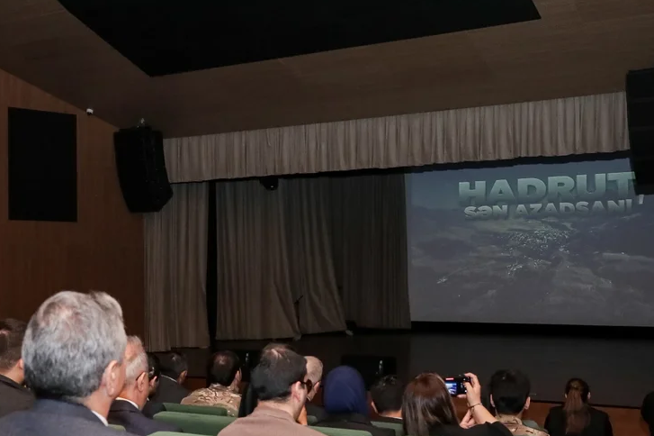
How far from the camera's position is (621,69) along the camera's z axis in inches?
340

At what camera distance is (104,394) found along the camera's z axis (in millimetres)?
1774

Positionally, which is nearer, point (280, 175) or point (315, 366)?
point (315, 366)

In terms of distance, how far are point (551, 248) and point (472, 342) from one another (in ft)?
5.65

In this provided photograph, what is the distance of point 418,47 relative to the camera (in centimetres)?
865

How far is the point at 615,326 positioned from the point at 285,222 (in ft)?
17.6

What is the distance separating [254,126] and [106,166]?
7.03ft

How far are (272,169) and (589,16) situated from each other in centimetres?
449

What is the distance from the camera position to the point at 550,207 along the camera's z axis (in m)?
12.5

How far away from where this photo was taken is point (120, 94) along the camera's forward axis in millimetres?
10874

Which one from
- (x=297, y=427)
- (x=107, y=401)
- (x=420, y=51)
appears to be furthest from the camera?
(x=420, y=51)

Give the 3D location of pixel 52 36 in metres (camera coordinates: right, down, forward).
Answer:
(-3.01, -1.98, 9.75)

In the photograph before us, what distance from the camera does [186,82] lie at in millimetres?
10270

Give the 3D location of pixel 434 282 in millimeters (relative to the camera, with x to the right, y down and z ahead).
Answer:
(1665, 997, 13761)

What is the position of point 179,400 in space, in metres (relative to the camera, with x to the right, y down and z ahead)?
(-0.85, 1.04, 5.02)

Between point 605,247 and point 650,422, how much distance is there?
299 inches

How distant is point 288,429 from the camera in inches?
104

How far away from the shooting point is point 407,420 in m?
3.41

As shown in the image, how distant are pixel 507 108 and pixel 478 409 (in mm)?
6276

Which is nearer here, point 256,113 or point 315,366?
point 315,366

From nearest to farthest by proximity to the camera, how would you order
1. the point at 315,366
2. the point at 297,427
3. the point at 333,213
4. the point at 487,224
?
the point at 297,427 → the point at 315,366 → the point at 487,224 → the point at 333,213

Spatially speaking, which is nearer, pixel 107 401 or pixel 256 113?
pixel 107 401

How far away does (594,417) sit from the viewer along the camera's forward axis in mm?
4939
